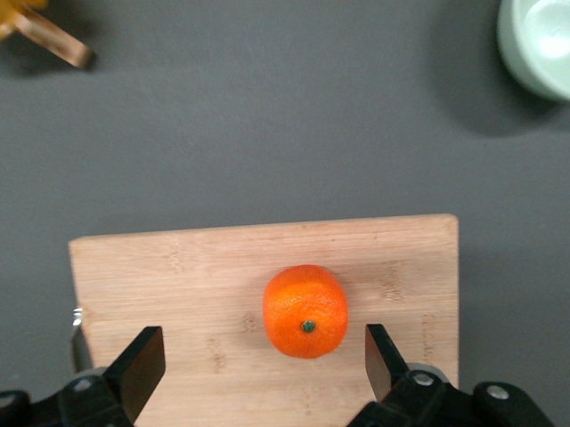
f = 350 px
- For alignment with the orange at (305, 306), would you move the gripper left or right?
- right
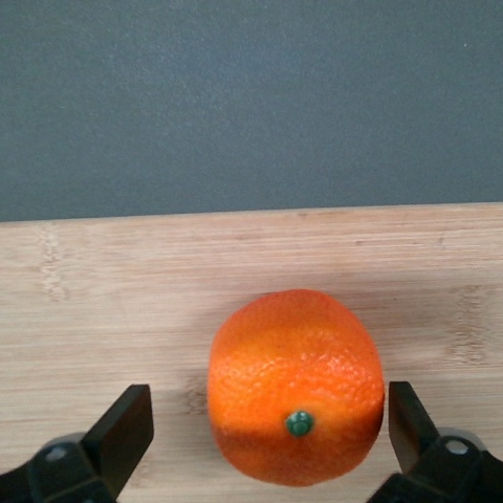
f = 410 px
- For alignment with the orange at (298, 390), would you move the gripper left or right?
- right
